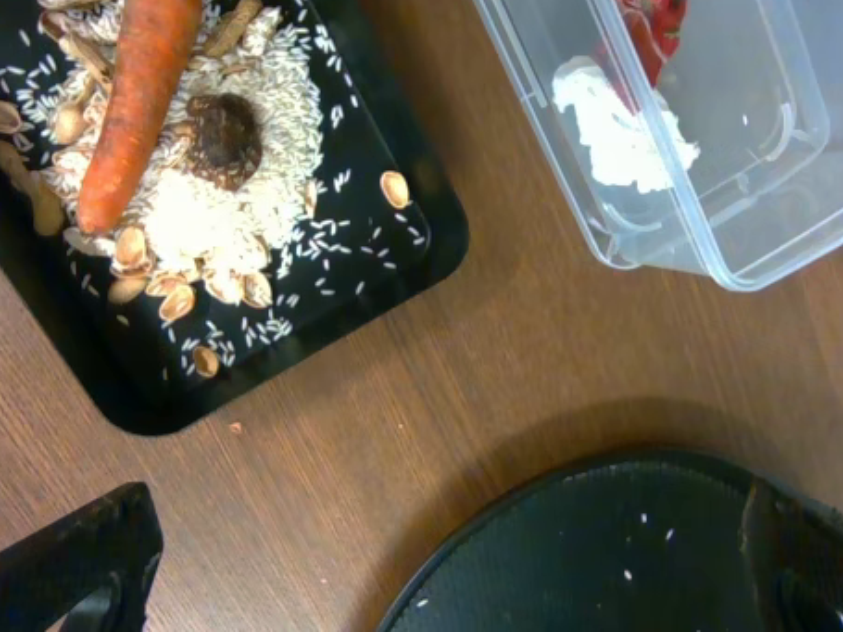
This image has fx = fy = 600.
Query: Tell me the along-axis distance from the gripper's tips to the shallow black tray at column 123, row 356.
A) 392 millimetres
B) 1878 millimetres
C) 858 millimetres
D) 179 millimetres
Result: D
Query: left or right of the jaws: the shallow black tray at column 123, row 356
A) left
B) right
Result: A
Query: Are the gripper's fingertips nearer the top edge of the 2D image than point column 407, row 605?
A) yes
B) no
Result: A
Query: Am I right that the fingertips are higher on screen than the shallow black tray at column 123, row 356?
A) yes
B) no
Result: B
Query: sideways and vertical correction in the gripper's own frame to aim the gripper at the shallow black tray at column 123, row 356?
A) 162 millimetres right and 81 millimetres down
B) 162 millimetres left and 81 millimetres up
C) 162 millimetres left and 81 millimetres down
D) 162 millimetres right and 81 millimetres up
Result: C
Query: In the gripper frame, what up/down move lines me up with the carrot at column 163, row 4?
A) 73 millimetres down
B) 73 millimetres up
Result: B
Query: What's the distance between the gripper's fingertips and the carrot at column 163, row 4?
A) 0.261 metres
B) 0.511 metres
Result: A
